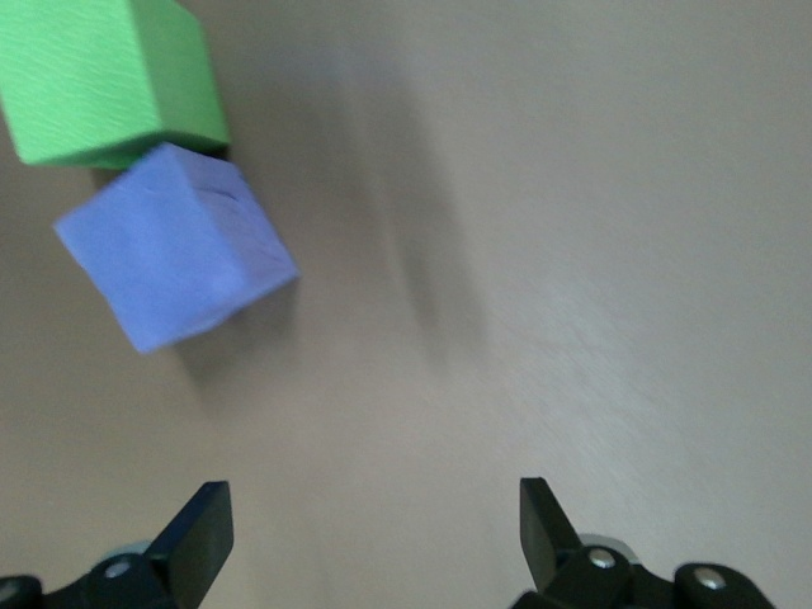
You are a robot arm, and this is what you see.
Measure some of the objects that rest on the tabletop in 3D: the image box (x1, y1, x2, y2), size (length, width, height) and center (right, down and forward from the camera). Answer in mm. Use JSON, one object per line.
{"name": "blue cube", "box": [55, 143, 298, 353], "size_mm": [67, 62, 55], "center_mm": [-95, -24, 219]}

